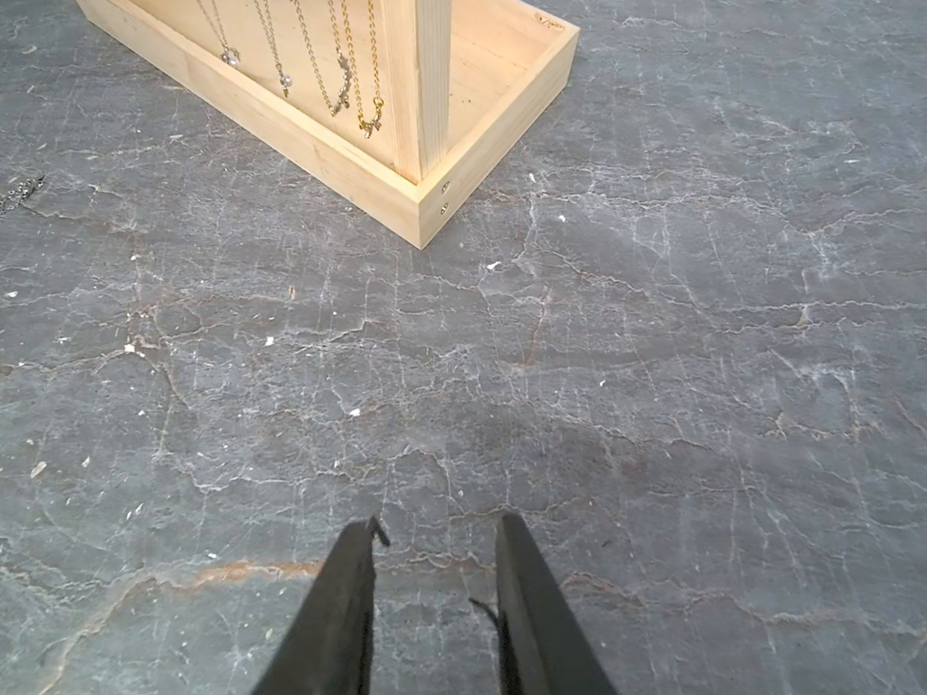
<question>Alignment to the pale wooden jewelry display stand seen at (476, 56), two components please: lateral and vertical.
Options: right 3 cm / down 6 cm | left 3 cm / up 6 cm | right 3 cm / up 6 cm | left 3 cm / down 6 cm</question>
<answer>right 3 cm / up 6 cm</answer>
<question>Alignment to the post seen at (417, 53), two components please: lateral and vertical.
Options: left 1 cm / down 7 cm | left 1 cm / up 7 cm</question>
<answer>left 1 cm / up 7 cm</answer>
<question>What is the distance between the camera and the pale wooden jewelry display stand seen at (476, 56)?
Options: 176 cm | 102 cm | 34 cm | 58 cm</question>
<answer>34 cm</answer>
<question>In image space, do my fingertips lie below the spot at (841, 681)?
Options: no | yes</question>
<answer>no</answer>
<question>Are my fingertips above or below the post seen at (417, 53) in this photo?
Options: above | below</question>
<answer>below</answer>
